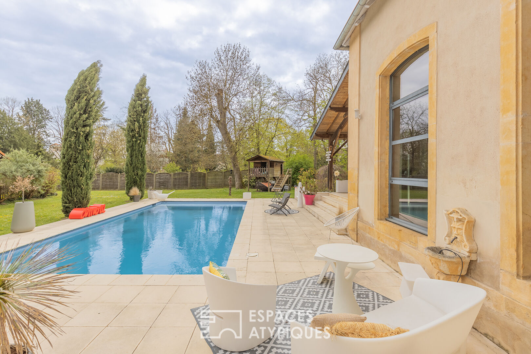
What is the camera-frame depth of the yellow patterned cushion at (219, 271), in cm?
208.6
